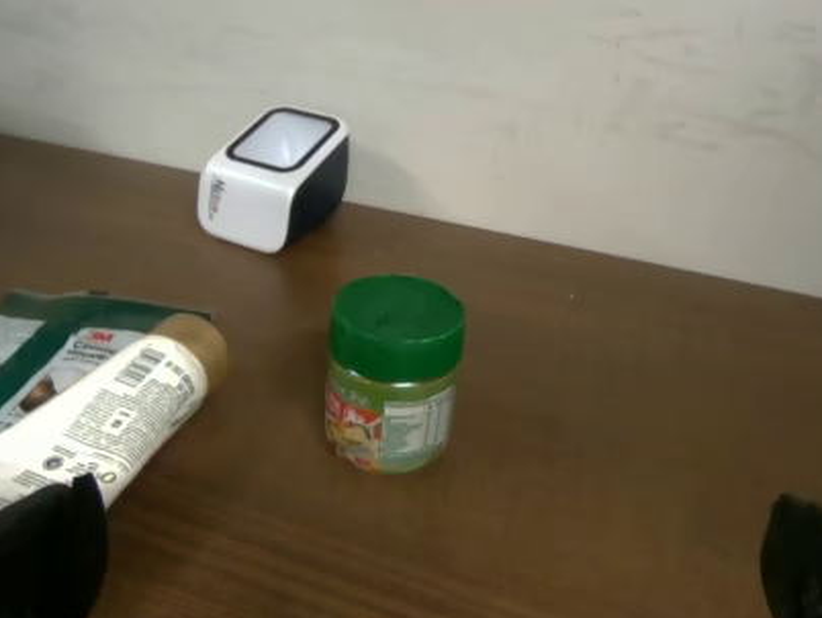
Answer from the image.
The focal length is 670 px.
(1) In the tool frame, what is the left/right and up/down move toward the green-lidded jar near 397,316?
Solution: Left by 11 mm, down by 75 mm
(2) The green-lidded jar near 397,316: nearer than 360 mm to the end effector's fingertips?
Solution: Yes
